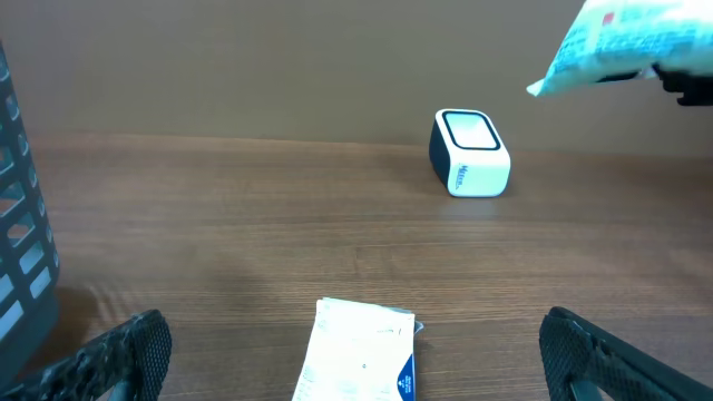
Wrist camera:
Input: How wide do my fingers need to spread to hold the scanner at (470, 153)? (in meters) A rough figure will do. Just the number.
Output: 0.11
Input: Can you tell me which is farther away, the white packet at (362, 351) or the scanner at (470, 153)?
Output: scanner
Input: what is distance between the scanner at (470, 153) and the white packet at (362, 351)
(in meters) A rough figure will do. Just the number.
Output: 0.32
